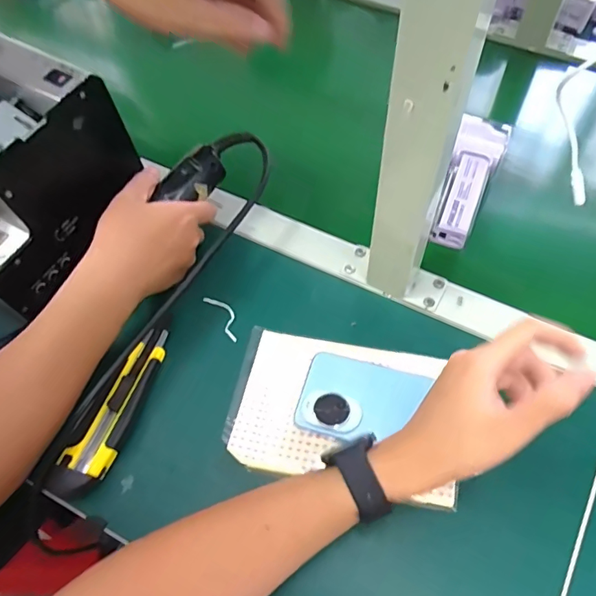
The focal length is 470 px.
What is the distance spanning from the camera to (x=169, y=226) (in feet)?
1.403

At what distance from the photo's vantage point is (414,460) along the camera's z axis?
0.941 ft

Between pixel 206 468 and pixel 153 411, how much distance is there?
0.068 metres

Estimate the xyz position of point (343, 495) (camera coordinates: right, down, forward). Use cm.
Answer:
(3.0, 13.2, 29.2)

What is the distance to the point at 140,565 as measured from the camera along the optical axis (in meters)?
0.273

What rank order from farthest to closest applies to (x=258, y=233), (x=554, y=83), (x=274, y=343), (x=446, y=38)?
1. (x=554, y=83)
2. (x=258, y=233)
3. (x=274, y=343)
4. (x=446, y=38)

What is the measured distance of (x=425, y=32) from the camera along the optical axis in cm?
26.8

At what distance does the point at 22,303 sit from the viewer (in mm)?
434

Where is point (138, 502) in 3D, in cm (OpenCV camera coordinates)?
(-13.1, 17.0, 36.8)

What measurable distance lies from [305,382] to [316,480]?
0.111m

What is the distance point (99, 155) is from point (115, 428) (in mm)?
235

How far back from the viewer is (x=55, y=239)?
0.432 m

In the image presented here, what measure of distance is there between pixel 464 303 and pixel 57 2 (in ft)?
2.825

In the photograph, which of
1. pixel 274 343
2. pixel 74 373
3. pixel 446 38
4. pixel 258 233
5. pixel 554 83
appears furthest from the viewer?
pixel 554 83

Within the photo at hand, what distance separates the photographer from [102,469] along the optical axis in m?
0.365

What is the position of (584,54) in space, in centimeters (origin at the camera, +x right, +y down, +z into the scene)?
(40.4, -33.2, 70.3)

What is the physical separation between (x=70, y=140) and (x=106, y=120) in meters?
0.038

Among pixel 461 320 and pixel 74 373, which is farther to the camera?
pixel 461 320

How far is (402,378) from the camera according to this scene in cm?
40.1

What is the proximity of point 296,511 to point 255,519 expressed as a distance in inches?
1.04

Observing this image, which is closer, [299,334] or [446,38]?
[446,38]

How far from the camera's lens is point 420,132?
316 millimetres
